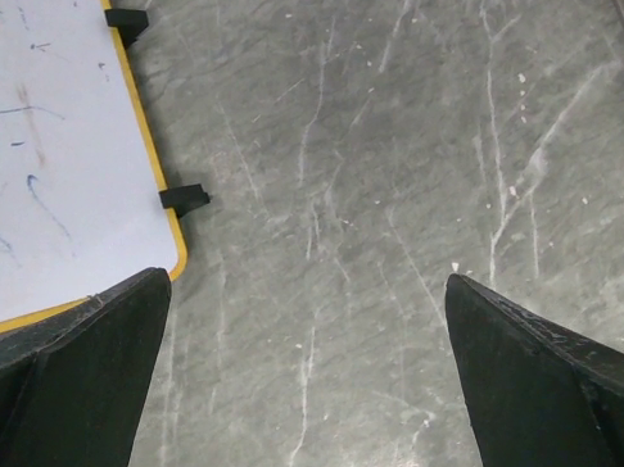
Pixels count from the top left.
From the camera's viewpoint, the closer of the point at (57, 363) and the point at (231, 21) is the point at (57, 363).
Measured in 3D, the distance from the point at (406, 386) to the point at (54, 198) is 272 mm.
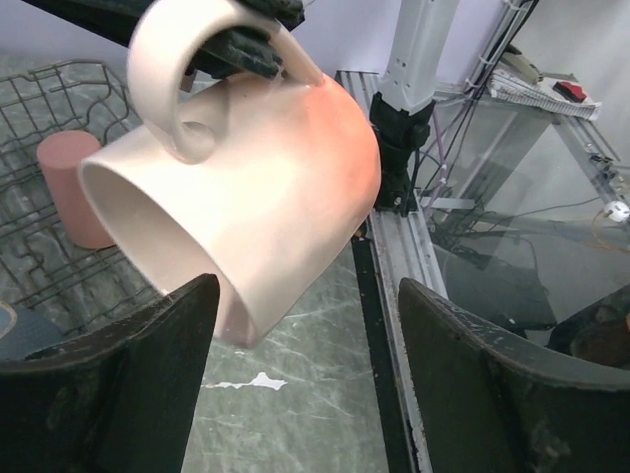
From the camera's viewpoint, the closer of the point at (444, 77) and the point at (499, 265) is the point at (499, 265).
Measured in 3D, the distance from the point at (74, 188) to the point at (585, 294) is 716 mm.
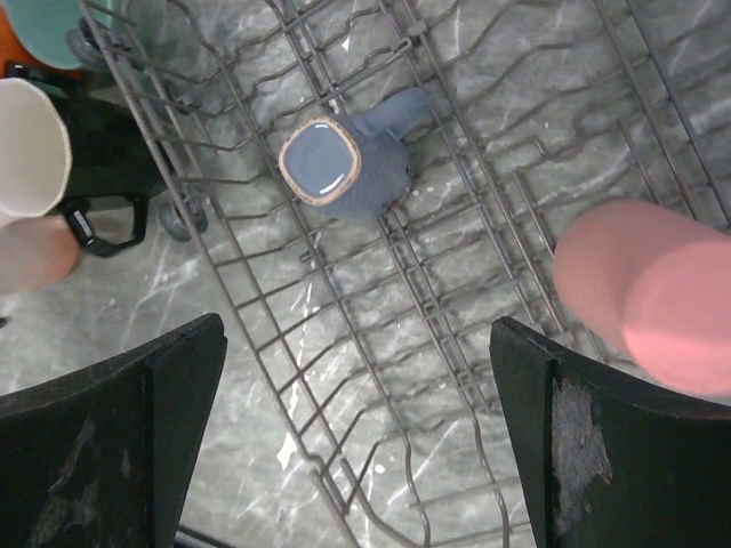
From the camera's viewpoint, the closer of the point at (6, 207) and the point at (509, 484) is the point at (6, 207).
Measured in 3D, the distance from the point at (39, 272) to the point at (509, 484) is 426 mm.
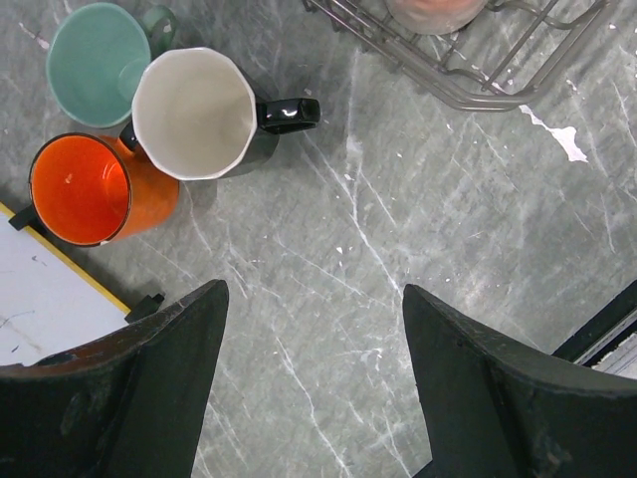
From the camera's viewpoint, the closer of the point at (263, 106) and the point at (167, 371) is the point at (167, 371).
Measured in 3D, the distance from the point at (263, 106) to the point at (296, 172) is 108 mm.
